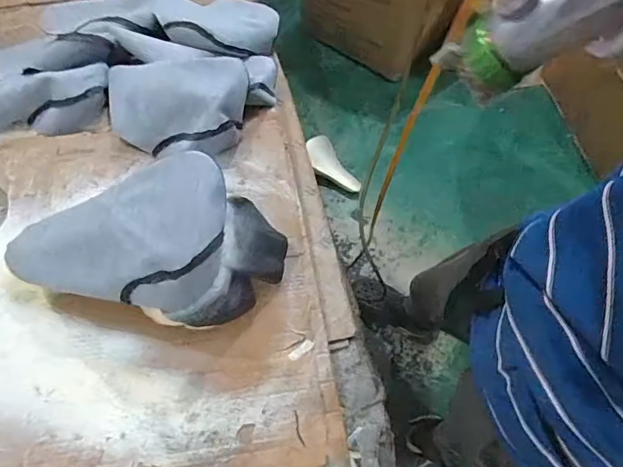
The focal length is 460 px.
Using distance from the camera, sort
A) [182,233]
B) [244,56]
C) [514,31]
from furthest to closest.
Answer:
1. [244,56]
2. [182,233]
3. [514,31]

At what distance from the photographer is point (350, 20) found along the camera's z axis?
183.5cm

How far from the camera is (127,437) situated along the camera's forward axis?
55.3 centimetres

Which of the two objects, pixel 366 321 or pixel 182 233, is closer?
pixel 182 233

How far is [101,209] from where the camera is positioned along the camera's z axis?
21.32 inches

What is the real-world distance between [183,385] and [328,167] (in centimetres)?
113.8

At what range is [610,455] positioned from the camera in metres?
0.349

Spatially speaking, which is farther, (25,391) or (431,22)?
(431,22)

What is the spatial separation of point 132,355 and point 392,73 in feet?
5.761

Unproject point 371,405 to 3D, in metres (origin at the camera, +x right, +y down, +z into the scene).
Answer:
(0.083, 0.236, 0.631)

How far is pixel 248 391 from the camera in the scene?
58.9 cm

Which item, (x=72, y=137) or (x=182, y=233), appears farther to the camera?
(x=72, y=137)

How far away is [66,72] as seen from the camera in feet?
2.482

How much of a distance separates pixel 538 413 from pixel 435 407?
922mm

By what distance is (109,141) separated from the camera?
2.417 ft

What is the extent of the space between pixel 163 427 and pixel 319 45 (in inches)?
72.60

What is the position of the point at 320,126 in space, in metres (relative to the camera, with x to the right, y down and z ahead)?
(0.033, -0.421, 1.805)

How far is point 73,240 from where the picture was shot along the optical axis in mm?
538

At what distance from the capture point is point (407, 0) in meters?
1.667

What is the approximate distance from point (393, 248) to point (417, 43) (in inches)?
34.72

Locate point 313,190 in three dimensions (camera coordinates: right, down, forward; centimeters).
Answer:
(0.3, -7.1, 75.2)

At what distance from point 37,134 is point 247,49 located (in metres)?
0.390

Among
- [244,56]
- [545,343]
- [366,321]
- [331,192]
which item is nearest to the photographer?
[545,343]
